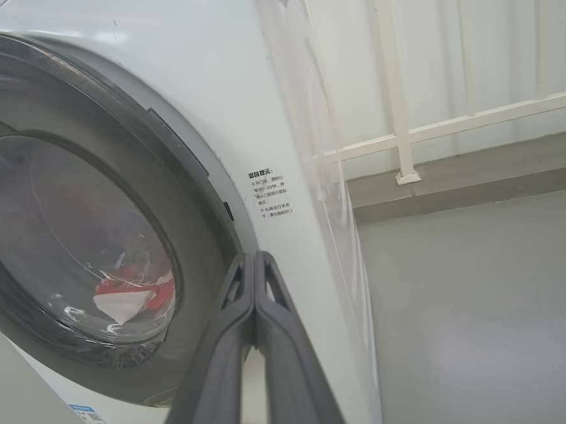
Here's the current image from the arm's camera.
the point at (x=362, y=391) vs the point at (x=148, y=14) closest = the point at (x=148, y=14)
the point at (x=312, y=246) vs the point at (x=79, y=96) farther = the point at (x=312, y=246)
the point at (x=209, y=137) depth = 25.2 centimetres
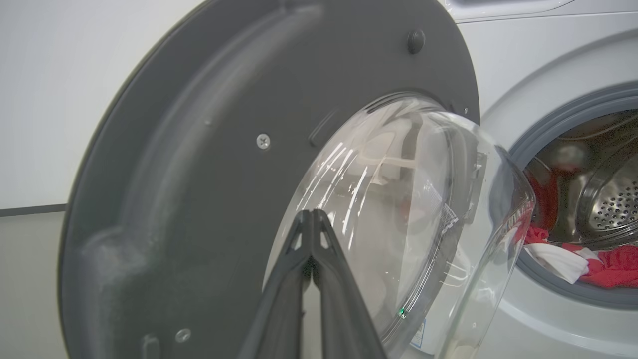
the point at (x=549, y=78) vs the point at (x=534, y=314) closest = the point at (x=549, y=78)
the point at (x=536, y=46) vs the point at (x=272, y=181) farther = the point at (x=536, y=46)
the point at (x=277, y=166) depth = 11.2 centimetres
